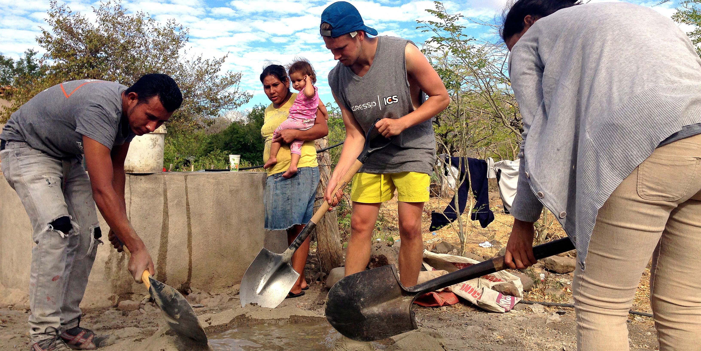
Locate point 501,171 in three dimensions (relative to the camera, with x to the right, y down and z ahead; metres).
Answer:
(2.04, -0.06, 6.25)

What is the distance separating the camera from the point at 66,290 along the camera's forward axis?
2.63 metres

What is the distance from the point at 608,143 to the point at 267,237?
10.5ft

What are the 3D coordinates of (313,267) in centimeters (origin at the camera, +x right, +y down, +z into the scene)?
(-35, 86, 435)

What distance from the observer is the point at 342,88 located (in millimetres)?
3016

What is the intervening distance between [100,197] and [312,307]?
1.72 meters

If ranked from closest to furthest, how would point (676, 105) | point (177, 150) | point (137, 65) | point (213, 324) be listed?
point (676, 105) → point (213, 324) → point (177, 150) → point (137, 65)

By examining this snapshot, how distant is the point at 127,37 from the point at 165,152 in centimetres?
543

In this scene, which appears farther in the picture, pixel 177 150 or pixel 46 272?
pixel 177 150

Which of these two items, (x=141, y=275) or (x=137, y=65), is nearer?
(x=141, y=275)

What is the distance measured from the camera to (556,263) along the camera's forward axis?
423 centimetres

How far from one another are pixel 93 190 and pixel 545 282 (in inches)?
136

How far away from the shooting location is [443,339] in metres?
2.67

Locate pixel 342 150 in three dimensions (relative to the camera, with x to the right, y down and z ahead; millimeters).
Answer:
(-54, -165, 3113)

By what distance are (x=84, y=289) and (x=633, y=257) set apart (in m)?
2.89

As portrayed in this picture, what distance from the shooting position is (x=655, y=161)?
129cm

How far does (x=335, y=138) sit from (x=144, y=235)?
20.8ft

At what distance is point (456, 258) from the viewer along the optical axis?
3736 mm

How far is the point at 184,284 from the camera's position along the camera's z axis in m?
3.69

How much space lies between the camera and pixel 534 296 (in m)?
3.66

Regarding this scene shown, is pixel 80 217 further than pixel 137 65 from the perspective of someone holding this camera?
No

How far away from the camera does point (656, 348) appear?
2.64 metres

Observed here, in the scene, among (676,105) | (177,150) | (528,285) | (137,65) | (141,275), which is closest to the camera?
(676,105)
